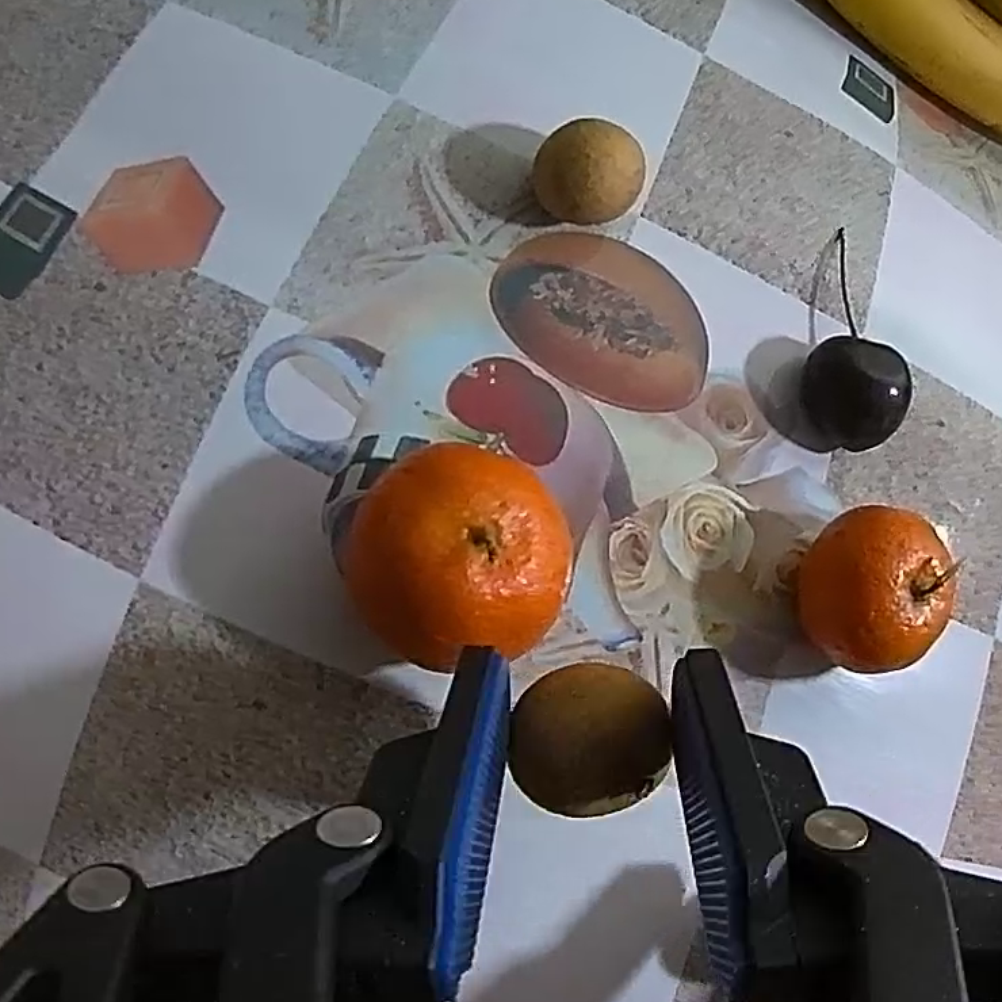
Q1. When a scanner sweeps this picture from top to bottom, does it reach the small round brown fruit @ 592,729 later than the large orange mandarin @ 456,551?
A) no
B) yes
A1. B) yes

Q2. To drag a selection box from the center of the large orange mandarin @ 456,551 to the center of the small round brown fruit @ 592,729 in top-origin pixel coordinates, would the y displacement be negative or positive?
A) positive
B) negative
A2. A) positive

